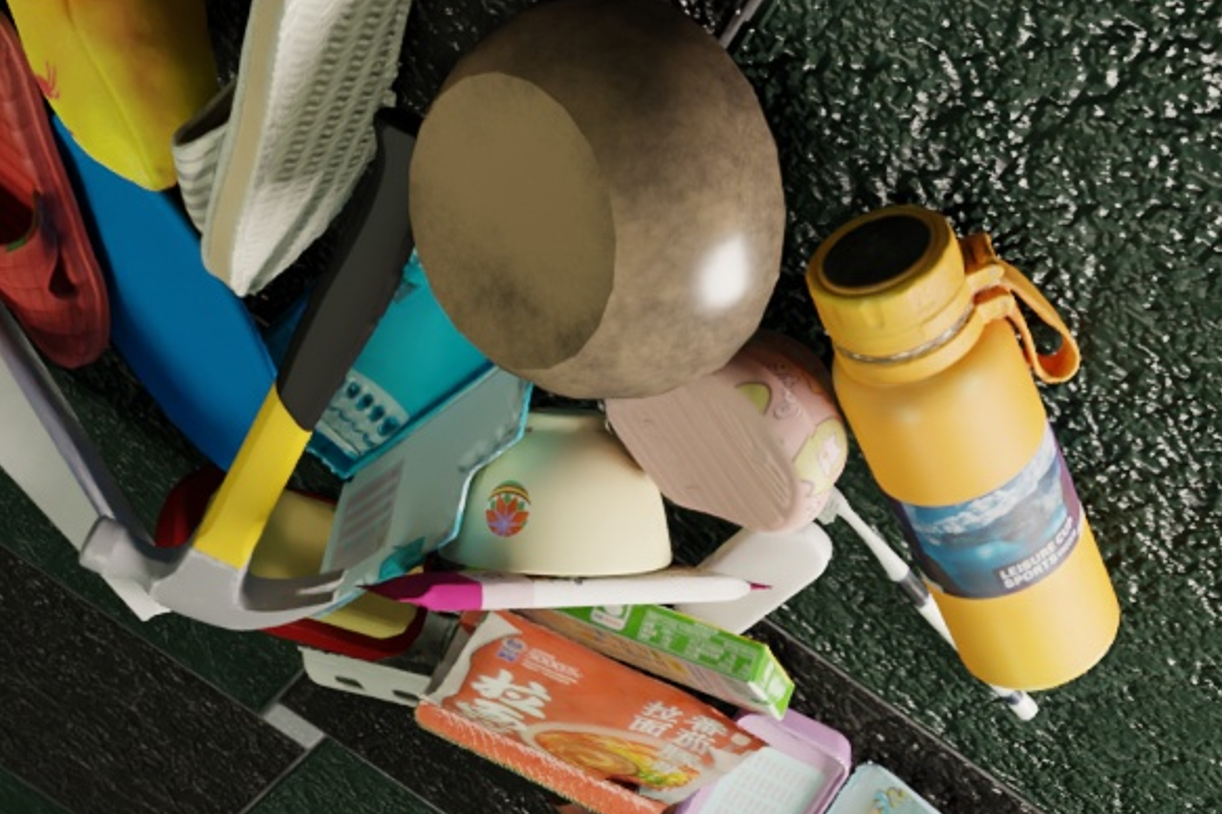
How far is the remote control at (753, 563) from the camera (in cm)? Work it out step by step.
Edges: (692, 618), (818, 524)
Physical size across the view: about 8.4 cm
Apparent size = sqrt((818 - 692)^2 + (618 - 524)^2) = 157 px
Focal length: about 1920 px
Depth = focal length * physical size / apparent size = 1920 * 8.4 / 157 = 102.7 cm
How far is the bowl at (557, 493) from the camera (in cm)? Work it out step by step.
Edges: (442, 554), (673, 554)
Physical size across the view: about 11.7 cm
Apparent size = 673 - 442 = 231 px
Depth = focal length * physical size / apparent size = 1920 * 11.7 / 231 = 97.2 cm
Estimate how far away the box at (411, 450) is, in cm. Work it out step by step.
Edges: (425, 272), (257, 572)
Physical size across the view: about 17.6 cm
Apparent size = sqrt((425 - 257)^2 + (572 - 272)^2) = 344 px
Depth = focal length * physical size / apparent size = 1920 * 17.6 / 344 = 98.2 cm
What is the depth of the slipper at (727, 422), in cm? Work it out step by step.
Edges: (633, 460), (828, 374)
Physical size across the view: about 9.6 cm
Apparent size = sqrt((828 - 633)^2 + (460 - 374)^2) = 213 px
Depth = focal length * physical size / apparent size = 1920 * 9.6 / 213 = 86.5 cm
